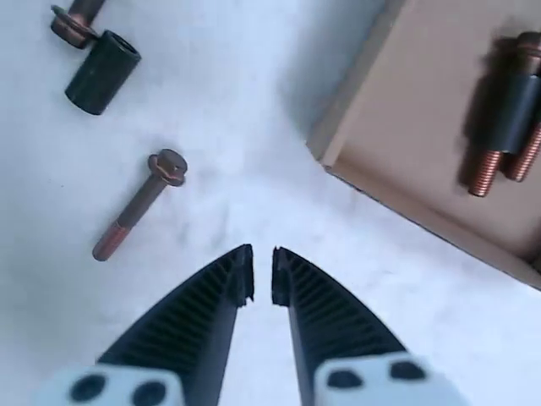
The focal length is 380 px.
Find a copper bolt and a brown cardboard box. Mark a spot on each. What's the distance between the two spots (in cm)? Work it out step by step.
Copper bolt: pixel (491, 160), depth ~ 18.2 cm
Brown cardboard box: pixel (390, 135), depth ~ 18.9 cm
Offset across the image ~ 4.8 cm
Depth offset = 18.9 - 18.2 = 0.7 cm
Distance = sqrt(offset across the image**2 + depth offset**2) = sqrt(4.8**2 + 0.7**2) = 4.9 cm
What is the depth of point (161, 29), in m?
0.177
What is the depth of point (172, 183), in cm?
19.0
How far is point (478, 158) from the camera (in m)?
0.190
